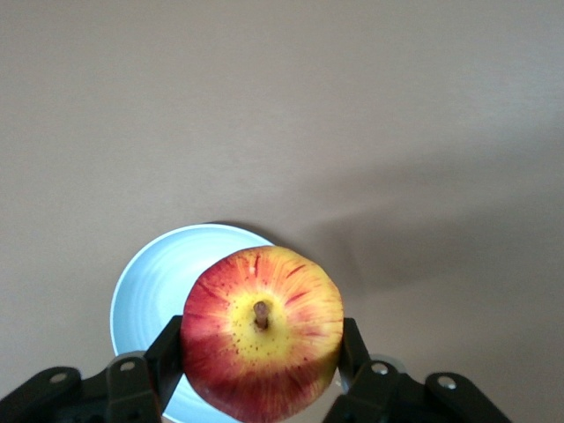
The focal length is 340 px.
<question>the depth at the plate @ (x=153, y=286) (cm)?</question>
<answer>approx. 32.8 cm</answer>
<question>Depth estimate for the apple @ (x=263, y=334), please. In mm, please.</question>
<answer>approx. 124 mm</answer>
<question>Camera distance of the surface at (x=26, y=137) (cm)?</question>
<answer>approx. 34.0 cm</answer>
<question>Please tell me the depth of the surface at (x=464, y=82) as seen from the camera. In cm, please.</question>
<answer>approx. 29.1 cm</answer>
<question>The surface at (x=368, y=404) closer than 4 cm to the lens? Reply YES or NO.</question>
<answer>NO</answer>
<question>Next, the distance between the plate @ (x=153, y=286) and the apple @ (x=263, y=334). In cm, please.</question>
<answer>approx. 23.7 cm</answer>
